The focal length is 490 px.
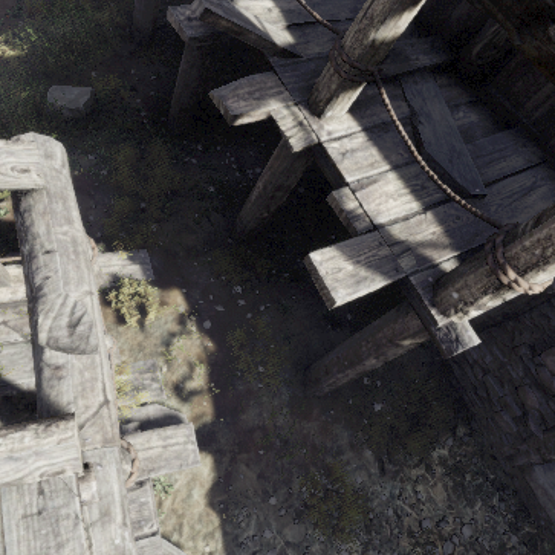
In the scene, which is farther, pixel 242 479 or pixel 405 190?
pixel 242 479

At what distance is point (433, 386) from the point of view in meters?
7.38

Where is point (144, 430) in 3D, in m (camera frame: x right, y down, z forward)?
(-1.60, 1.81, 5.69)

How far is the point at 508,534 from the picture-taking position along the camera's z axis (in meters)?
7.51

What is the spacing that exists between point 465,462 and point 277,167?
5.29 m

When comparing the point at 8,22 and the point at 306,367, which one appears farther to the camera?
the point at 8,22

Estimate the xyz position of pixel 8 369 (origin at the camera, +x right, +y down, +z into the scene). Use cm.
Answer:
(-319, 108, 546)

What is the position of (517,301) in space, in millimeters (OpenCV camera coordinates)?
(2842, 286, 6307)

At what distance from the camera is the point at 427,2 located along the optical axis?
6.23m

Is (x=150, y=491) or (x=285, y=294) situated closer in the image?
(x=150, y=491)

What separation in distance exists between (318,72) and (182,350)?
3668 millimetres

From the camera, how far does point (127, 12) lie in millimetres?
9261

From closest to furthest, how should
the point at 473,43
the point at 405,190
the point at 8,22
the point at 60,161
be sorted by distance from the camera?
the point at 60,161, the point at 405,190, the point at 473,43, the point at 8,22

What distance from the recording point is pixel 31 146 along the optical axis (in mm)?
3775

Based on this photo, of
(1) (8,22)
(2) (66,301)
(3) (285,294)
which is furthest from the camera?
(1) (8,22)

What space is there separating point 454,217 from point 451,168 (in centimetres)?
55

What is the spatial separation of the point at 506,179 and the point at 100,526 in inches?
191

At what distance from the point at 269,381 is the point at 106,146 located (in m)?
4.49

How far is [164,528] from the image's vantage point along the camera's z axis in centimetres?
584

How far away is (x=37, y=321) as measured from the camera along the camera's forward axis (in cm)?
352

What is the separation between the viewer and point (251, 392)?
6.36 meters

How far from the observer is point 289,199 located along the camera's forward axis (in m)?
7.76

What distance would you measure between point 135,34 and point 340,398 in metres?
7.30
